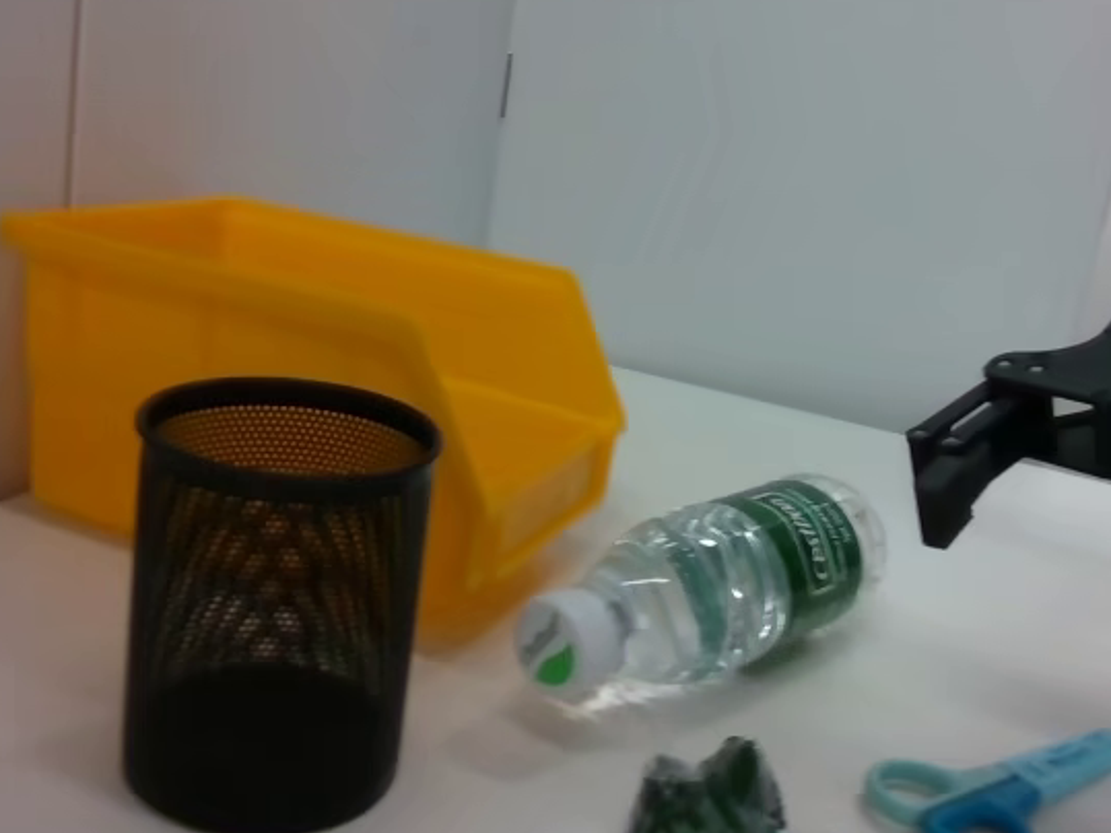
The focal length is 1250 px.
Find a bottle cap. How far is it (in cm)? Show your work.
Position in the image: (569, 631)
Edge pixels: (535, 598), (603, 683)
Size in pixels = sqrt((603 - 535)^2 + (683 - 598)^2) = 109 px
Real size ≈ 3.4 cm
Depth = focal length * real size / size in pixels = 1250 * 3.4 / 109 = 39.0 cm
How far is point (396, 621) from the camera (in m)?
0.346
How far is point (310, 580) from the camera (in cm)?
32.4
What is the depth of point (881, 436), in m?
0.796
